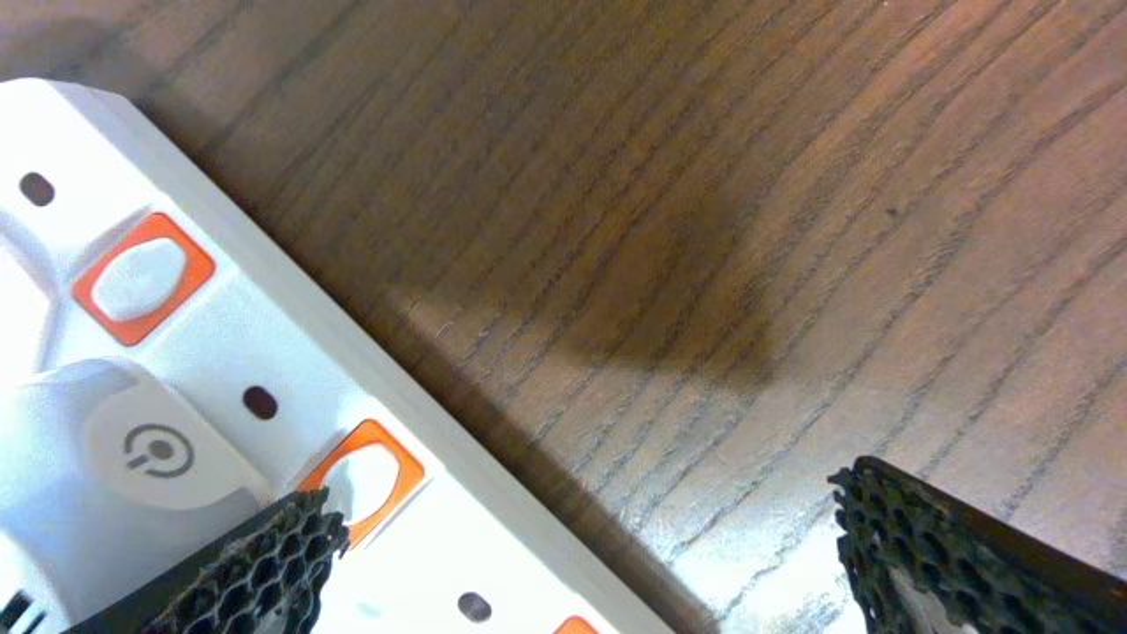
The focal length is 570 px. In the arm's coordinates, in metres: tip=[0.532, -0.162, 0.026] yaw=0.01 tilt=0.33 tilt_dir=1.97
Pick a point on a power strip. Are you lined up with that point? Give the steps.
Power strip: at (169, 291)
Spot straight below the gripper: (574, 459)
Error right in the picture ≈ -0.070 m
Error up in the picture ≈ 0.038 m
Picture right, in the arm's axes = (cos(yaw), sin(yaw)) = (cos(0.01), sin(0.01)) = (1.000, 0.010)
Picture up, in the arm's axes = (-sin(yaw), cos(yaw)) = (-0.010, 1.000)
Move = error right · picture right + error up · picture up = -0.070 · (1.000, 0.010) + 0.038 · (-0.010, 1.000) = (-0.070, 0.037) m
Goal = tip + move = (0.532, -0.162) + (-0.070, 0.037) = (0.462, -0.125) m
Distance to move = √((-0.070)² + 0.037²) = 0.079 m
Lined up (within 0.02 m)? 0.079 ≥ 0.02, so no
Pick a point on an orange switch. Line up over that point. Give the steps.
Orange switch: at (370, 467)
Spot straight below the gripper: (574, 459)
Error right in the picture ≈ -0.035 m
Error up in the picture ≈ 0.005 m
Picture right, in the arm's axes = (cos(yaw), sin(yaw)) = (cos(0.01), sin(0.01)) = (1.000, 0.010)
Picture up, in the arm's axes = (-sin(yaw), cos(yaw)) = (-0.010, 1.000)
Move = error right · picture right + error up · picture up = -0.035 · (1.000, 0.010) + 0.005 · (-0.010, 1.000) = (-0.035, 0.005) m
Goal = tip + move = (0.532, -0.162) + (-0.035, 0.005) = (0.497, -0.157) m
Distance to move = √((-0.035)² + 0.005²) = 0.035 m
Lined up before the move (within 0.02 m)? 0.035 ≥ 0.02, so no
